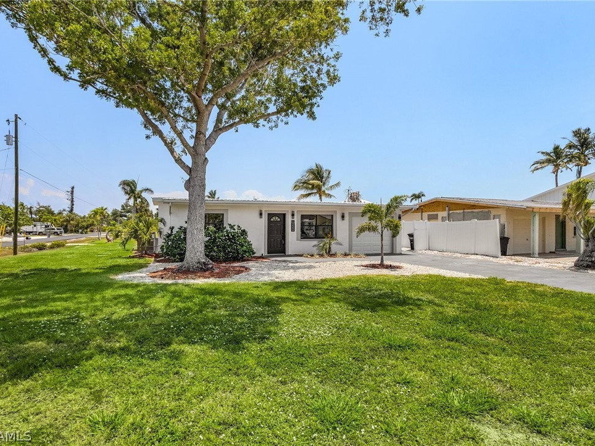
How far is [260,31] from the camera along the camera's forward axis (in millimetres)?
8265

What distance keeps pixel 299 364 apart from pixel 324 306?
226cm

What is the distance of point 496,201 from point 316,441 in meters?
18.4

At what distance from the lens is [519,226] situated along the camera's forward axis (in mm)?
15521

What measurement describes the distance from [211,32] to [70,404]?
27.4ft

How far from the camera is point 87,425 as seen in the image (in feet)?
6.74

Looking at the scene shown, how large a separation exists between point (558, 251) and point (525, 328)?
17.3 metres

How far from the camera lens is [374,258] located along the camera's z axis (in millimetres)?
13544

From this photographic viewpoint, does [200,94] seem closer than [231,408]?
No

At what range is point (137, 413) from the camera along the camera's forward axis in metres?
2.18

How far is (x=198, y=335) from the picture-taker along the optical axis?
12.3 ft

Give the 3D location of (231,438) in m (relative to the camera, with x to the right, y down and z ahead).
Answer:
(-0.45, 1.49, 1.96)

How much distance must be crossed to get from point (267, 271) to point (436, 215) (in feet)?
48.7

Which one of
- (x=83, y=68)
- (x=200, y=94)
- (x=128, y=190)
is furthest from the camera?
(x=128, y=190)

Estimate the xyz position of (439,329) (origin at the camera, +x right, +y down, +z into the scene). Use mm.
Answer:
(2000, 1511, 4059)

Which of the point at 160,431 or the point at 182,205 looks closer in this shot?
the point at 160,431

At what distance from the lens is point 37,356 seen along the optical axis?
3060 millimetres

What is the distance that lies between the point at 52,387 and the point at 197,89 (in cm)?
865

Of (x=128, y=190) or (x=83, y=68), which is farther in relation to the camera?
(x=128, y=190)

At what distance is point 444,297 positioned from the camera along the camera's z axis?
236 inches

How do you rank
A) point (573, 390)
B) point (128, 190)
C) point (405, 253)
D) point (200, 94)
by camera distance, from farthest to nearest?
point (128, 190) > point (405, 253) > point (200, 94) > point (573, 390)

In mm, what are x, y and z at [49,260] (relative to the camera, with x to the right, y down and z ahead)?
(-10449, 1565, 11807)

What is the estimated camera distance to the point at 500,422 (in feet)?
7.20
